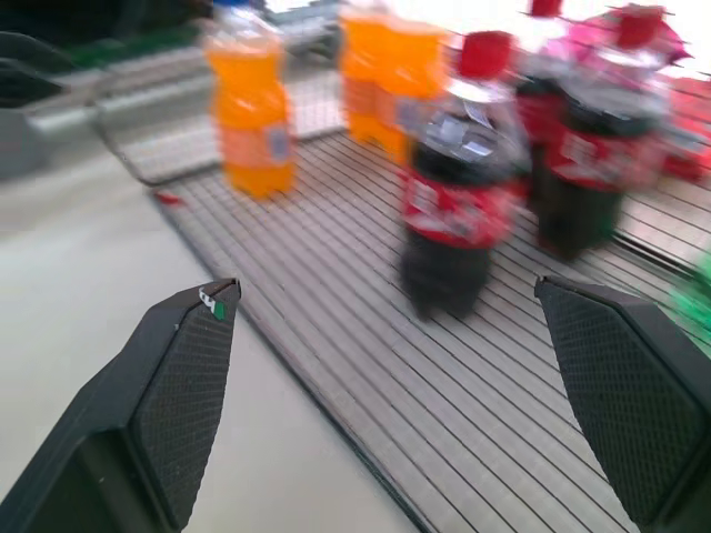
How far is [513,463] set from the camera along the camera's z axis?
0.207m

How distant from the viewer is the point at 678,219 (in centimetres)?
33.3

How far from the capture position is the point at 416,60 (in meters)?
0.360

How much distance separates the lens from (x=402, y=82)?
14.84 inches

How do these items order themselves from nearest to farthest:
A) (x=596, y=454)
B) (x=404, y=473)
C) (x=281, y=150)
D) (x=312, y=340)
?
1. (x=596, y=454)
2. (x=404, y=473)
3. (x=312, y=340)
4. (x=281, y=150)

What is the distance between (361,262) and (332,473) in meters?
0.154

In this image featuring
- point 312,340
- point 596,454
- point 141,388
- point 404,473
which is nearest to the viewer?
point 141,388

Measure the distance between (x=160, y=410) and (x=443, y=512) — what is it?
0.555ft

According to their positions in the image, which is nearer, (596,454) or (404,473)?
(596,454)

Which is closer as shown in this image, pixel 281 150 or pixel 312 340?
pixel 312 340

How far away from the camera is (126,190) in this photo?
402 mm

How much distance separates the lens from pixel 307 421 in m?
0.223

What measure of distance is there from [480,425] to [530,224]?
186 millimetres

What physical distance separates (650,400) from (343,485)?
0.162 meters

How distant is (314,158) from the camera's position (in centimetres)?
44.4

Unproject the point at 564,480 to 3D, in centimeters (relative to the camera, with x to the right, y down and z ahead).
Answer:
(9.9, 9.9, 20.1)

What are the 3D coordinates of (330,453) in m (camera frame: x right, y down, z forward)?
(-0.010, 0.090, 0.210)

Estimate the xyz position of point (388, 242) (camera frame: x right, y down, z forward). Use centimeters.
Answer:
(2.9, -1.8, 33.8)

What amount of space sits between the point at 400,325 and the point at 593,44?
207 millimetres

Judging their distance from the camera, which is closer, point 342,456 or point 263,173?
point 342,456

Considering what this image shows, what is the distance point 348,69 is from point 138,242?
24.4cm

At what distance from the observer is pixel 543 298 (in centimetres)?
9.9

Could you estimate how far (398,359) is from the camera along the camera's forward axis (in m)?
0.253
